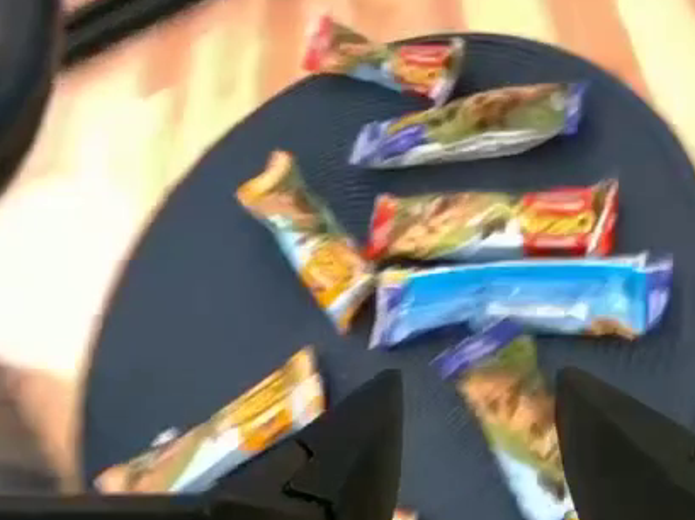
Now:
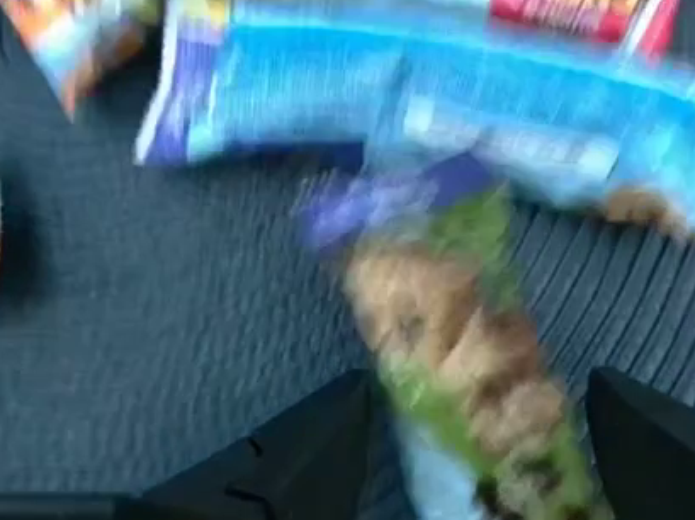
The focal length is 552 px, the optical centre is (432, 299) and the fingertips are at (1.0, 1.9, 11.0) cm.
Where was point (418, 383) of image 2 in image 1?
[502, 429]
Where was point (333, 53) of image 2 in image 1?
[452, 284]
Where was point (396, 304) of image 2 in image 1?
[485, 395]
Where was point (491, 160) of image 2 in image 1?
[526, 317]
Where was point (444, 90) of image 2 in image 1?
[503, 291]
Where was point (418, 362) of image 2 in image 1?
[500, 419]
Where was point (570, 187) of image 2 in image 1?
[571, 323]
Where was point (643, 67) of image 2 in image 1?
[600, 258]
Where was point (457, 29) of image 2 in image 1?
[506, 262]
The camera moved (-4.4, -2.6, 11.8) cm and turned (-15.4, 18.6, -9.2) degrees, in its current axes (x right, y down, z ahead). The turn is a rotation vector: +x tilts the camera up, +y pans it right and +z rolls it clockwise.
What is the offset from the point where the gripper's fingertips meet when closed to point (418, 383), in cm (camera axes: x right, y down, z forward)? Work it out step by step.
Same point in image 1: (502, 429)
Lens distortion: small
Corrected for the turn = (502, 429) rotated by (15.4, -18.6, 9.2) degrees = (312, 273)
Parallax in y = 273 - 383 = -110 px
Pixels from centre = 273 - 299 = -26 px
Depth = (focal length * move down - pixels from centre * move ahead) / parallax = (552 * (-2.6) - (-26) * 11.8) / (-110) = (-1435.2 - (-306.8)) / (-110) = -1128.4 / (-110) = 10.3 cm
Right of the camera = (x - centre x) * depth / focal length = (418 - 432) * 10.3 / 552 = -0.3 cm
Down from the camera = (y - centre y) * depth / focal length = (383 - 299) * 10.3 / 552 = 1.6 cm
From the fingertips = (right, down, depth) - fingertips = (-0.3, 1.6, 10.3) - (1.0, 1.9, 11.0) = (-1.3, -0.3, -0.7) cm
Would closing now pinch that exact spot? yes
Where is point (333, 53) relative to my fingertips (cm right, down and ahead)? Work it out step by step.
Same point in image 1: (452, 284)
Lens distortion: small
Corrected for the turn = (452, 284) rotated by (15.4, -18.6, 9.2) degrees = (280, 114)
Parallax in y = 114 - 53 = 61 px
Pixels from centre = 114 - 299 = -185 px
Depth = (focal length * move down - pixels from centre * move ahead) / parallax = (552 * (-2.6) - (-185) * 11.8) / 61 = (-1435.2 - (-2183)) / 61 = 747.8 / 61 = 12.3 cm
Right of the camera = (x - centre x) * depth / focal length = (333 - 432) * 12.3 / 552 = -2.2 cm
Down from the camera = (y - centre y) * depth / focal length = (53 - 299) * 12.3 / 552 = -5.5 cm
From the fingertips = (right, down, depth) - fingertips = (-2.2, -5.5, 12.3) - (1.0, 1.9, 11.0) = (-3.2, -7.4, 1.3) cm
Would closing now pinch that exact spot? no
